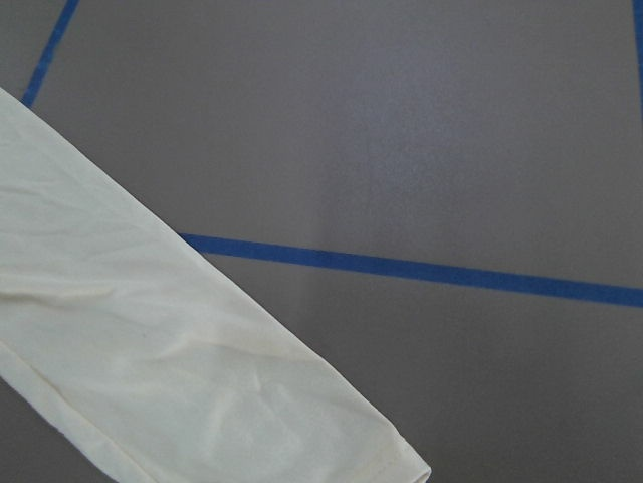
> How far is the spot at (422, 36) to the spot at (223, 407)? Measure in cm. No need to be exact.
26 cm.
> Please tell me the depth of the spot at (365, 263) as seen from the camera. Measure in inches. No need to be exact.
10 in.
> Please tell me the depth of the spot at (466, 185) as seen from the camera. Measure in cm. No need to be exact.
27 cm.
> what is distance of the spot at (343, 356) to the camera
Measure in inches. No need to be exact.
10 in.
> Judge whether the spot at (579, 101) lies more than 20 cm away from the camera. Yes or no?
Yes.
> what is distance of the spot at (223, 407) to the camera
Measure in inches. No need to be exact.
9 in.
